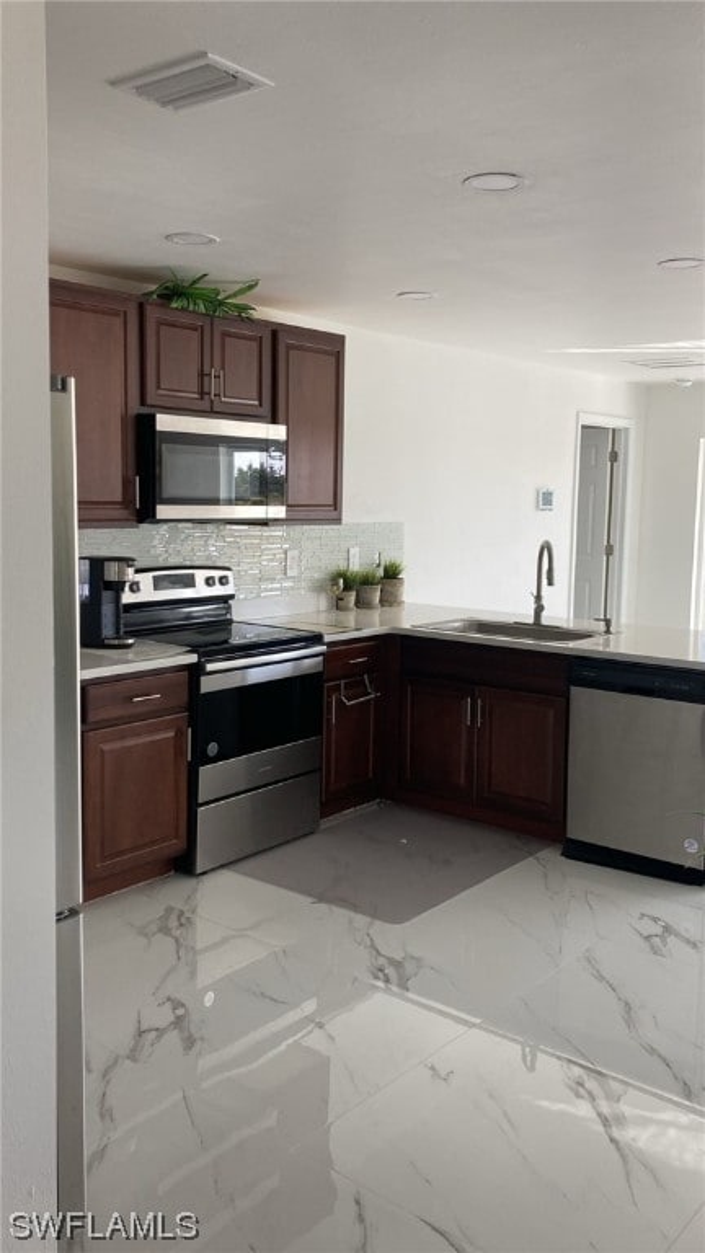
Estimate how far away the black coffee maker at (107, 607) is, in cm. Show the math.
Endpoints: (106, 556), (106, 648)
Real span ≈ 33.0 cm
Span in the image = 648 − 556 = 92 px
Focal length ≈ 1100 px
Depth = focal length × real span ÷ span in the image = 1100 × 33.0 ÷ 92 = 394.6 cm
